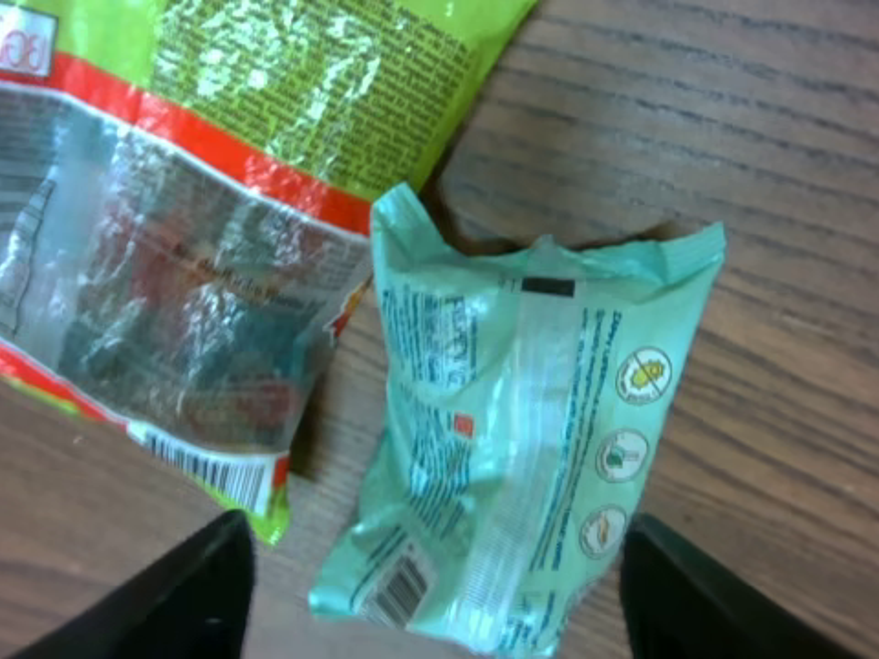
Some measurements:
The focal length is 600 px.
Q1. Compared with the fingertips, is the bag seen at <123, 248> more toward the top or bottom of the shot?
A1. top

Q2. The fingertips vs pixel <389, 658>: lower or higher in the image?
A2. higher

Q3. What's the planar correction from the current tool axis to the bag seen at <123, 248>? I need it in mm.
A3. 71 to the left and 31 up

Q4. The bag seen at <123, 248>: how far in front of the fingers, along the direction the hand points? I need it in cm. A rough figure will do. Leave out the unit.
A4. 6

